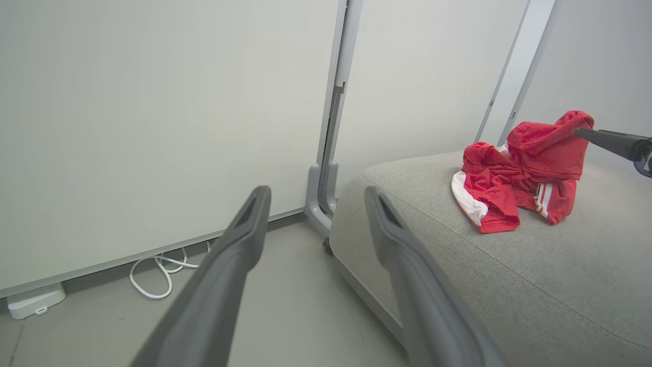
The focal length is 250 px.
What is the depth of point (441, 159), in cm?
64.8
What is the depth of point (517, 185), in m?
0.442
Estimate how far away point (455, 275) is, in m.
0.370
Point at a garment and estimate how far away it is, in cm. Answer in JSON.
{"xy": [521, 175], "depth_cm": 43.2}
